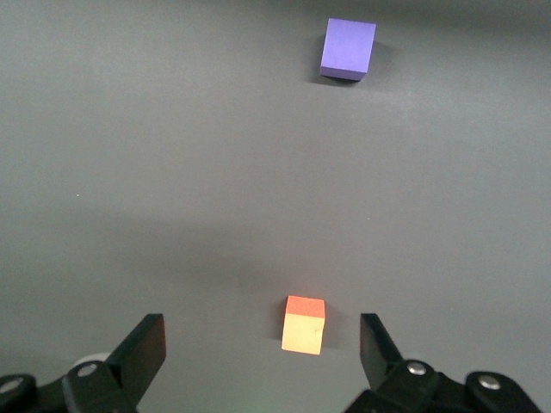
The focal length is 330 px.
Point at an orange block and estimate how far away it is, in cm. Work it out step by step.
Pixel: (305, 313)
Edge pixels: (300, 352), (307, 298)
Span in pixels = √((307 - 300)² + (352 - 298)²) = 54 px
Physical span ≈ 8.5 cm
Distance from the camera = focal length · physical span / span in pixels = 330 · 8.5 / 54 = 51.9 cm
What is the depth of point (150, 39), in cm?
50.8
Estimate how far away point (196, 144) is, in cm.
53.1
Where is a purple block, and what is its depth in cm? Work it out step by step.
Pixel: (349, 39)
Edge pixels: (324, 45), (370, 53)
Span in pixels = √((370 - 324)² + (53 - 45)²) = 47 px
Physical span ≈ 6.1 cm
Distance from the camera = focal length · physical span / span in pixels = 330 · 6.1 / 47 = 42.8 cm
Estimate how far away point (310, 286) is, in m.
0.555
